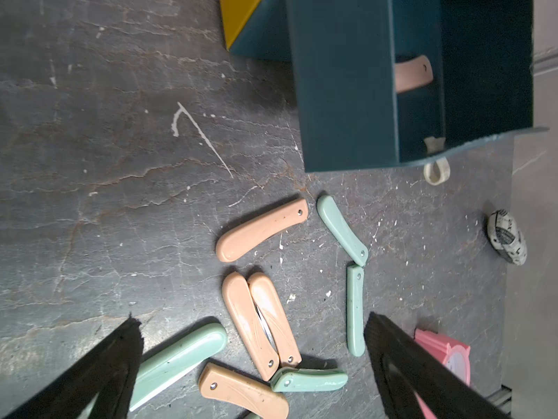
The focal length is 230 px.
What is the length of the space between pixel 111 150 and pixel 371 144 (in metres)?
0.161

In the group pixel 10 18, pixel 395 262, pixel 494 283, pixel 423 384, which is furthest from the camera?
pixel 494 283

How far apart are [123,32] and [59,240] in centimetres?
13.8

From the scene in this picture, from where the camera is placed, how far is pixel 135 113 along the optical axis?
0.155 m

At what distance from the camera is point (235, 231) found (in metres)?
0.194

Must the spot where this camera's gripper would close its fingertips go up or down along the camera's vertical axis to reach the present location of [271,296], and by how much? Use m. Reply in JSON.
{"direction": "down", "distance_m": 0.027}

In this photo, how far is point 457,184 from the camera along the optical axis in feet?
1.458

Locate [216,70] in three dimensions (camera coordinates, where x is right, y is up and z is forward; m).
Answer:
(-0.053, 0.109, 0.188)

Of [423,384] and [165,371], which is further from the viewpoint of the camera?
[165,371]

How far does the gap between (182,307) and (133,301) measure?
0.037 m

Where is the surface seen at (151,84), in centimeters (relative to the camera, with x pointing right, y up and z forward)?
(-9.4, 8.6, 16.1)

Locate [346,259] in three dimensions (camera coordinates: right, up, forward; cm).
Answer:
(7.7, -5.4, 28.6)

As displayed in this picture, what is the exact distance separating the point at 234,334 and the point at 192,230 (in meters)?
0.096

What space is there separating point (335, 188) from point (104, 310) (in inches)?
9.23

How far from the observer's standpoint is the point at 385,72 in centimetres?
9.2

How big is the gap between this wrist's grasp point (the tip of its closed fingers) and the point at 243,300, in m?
0.108

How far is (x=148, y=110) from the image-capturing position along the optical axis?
160mm

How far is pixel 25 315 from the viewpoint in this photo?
5.01 inches

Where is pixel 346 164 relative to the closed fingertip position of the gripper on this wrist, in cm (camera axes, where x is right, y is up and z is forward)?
(4.2, 6.8, 2.0)

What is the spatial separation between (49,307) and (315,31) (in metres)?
0.211

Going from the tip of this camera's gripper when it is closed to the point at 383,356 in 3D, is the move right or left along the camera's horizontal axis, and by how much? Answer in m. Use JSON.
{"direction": "right", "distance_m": 0.047}

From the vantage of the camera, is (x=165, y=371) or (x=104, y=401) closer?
(x=104, y=401)

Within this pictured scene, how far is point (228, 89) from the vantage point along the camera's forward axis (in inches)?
7.67

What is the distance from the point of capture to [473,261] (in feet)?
1.597

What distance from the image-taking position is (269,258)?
22.5 centimetres

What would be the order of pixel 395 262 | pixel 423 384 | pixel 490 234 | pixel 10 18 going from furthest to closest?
pixel 490 234 → pixel 395 262 → pixel 10 18 → pixel 423 384

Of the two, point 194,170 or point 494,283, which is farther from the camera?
point 494,283
